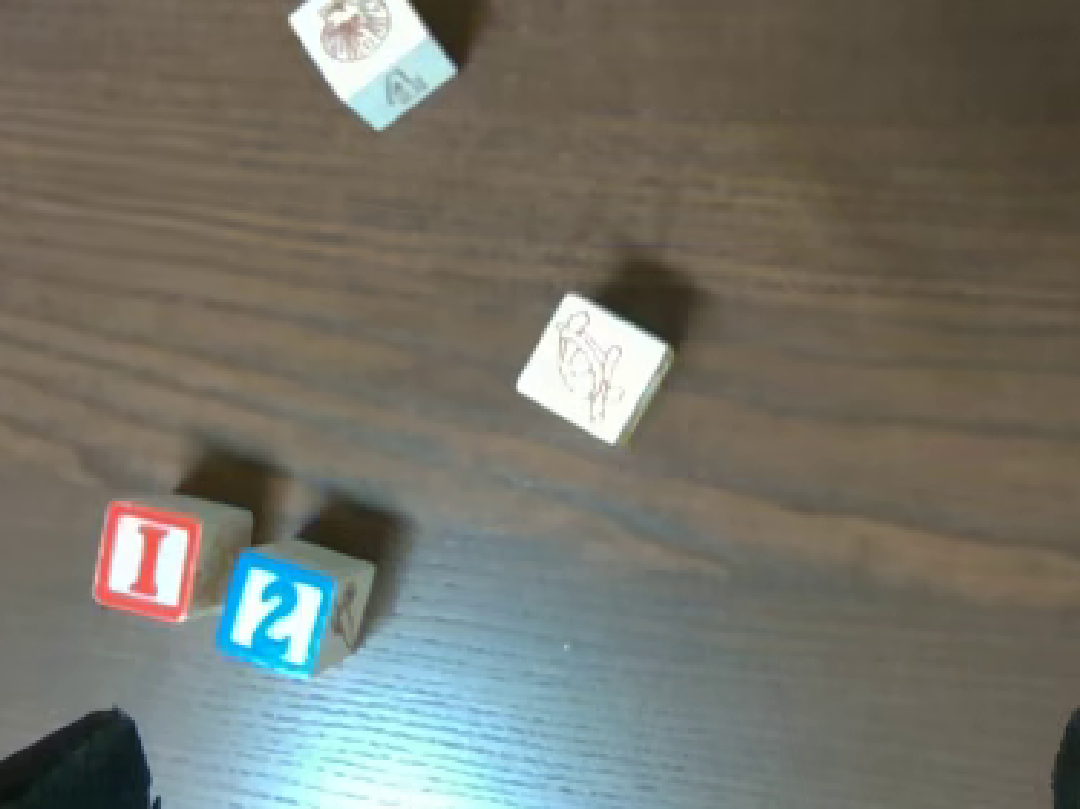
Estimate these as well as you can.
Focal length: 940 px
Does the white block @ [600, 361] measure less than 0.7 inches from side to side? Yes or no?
no
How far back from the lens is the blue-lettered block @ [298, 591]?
10 inches
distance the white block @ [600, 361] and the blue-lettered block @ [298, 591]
4 inches
